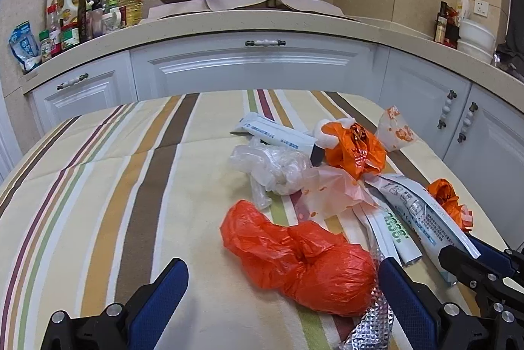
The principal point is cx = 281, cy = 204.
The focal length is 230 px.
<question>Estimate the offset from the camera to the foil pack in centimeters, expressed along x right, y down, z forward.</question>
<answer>(4.5, 8.2, 10.3)</answer>
